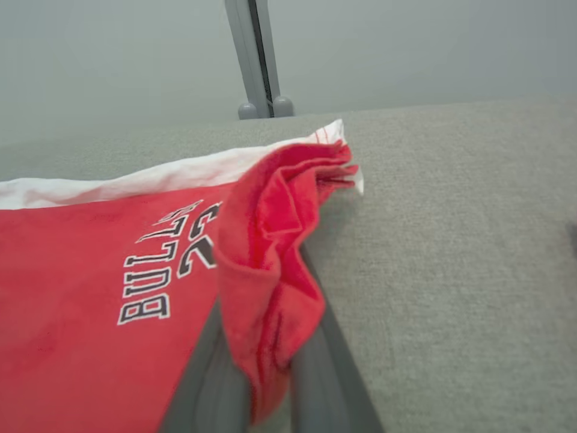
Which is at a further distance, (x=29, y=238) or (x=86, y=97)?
(x=86, y=97)

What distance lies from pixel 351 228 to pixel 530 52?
0.530 meters

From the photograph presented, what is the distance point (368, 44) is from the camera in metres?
0.485

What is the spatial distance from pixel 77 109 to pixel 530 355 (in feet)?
2.603

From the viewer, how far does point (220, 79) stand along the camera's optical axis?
1.756 feet

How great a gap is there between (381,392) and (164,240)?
0.131m

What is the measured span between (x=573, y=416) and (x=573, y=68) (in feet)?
1.985

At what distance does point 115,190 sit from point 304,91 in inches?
17.60

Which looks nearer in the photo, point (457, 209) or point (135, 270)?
point (135, 270)

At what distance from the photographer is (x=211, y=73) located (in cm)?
52.8

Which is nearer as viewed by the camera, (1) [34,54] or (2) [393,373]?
(2) [393,373]

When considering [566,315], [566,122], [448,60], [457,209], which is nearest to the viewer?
[566,315]

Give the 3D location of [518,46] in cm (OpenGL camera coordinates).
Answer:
(36.5, 27.0, -46.2)

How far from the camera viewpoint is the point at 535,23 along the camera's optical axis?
0.437 m

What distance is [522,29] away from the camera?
17.53 inches

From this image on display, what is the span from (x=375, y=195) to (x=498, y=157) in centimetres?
9.4

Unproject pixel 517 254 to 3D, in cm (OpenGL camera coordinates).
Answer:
(11.5, -1.9, -15.0)

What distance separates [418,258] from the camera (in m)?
0.155

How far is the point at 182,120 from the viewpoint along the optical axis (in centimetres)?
59.8

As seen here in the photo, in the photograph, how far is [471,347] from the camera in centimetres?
12.4

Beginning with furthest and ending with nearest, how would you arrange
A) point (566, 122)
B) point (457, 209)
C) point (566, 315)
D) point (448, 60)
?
point (448, 60) > point (566, 122) > point (457, 209) > point (566, 315)

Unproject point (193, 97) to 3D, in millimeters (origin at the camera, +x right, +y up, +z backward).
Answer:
(-187, 235, -565)

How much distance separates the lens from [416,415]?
0.110m
